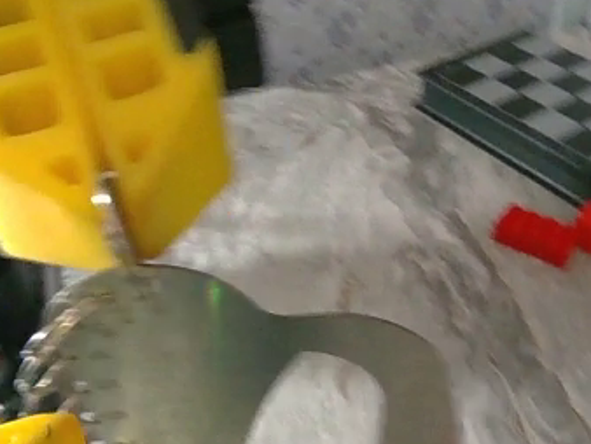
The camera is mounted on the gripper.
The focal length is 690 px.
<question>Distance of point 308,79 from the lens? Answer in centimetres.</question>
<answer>85.7 centimeters.</answer>
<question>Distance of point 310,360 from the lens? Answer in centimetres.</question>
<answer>48.6 centimeters.</answer>
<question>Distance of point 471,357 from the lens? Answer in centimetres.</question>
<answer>48.0 centimeters.</answer>
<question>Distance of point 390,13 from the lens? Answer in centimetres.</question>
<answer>84.3 centimeters.</answer>
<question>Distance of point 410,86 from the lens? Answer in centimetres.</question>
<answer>77.7 centimeters.</answer>
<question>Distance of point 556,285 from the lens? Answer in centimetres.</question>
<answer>52.7 centimeters.</answer>
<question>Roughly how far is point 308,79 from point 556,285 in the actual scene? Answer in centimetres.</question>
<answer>44.5 centimeters.</answer>
